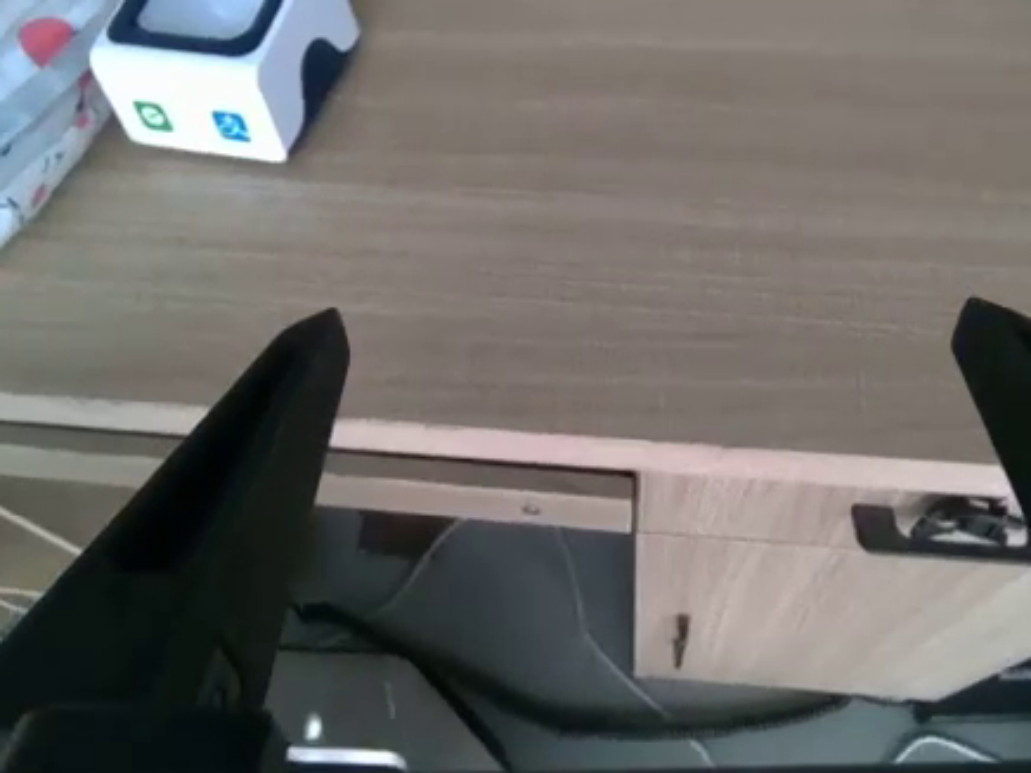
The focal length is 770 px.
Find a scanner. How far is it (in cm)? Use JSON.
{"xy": [218, 55], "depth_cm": 36.7}
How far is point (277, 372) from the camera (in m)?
0.106
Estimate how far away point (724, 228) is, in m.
0.372
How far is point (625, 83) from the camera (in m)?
0.420
